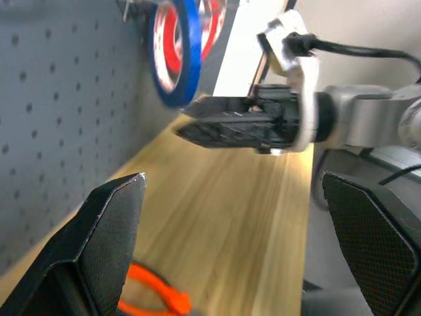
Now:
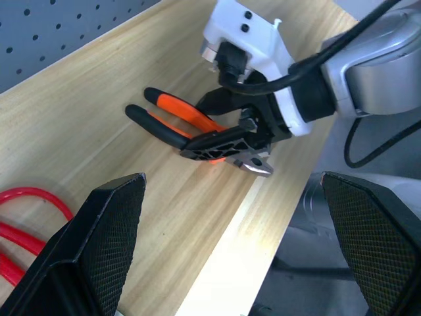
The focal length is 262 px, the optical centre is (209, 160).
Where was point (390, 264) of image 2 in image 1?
on the gripper
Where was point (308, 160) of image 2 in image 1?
[294, 295]
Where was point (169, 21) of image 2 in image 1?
hidden
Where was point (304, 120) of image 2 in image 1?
moved
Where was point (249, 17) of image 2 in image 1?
moved
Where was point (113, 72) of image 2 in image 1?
hidden
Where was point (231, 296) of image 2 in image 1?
out of view
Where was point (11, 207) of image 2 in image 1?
out of view
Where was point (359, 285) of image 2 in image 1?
on the gripper
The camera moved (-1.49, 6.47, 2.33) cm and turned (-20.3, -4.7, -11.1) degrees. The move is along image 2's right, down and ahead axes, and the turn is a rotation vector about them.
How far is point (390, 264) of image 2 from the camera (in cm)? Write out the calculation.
In image 1: it moves with the camera, so can't triangulate
Depth by eye ≈ 6.5 cm
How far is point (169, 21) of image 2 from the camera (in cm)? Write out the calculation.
In image 1: hidden, so can't triangulate
Depth by eye ≈ 33.8 cm
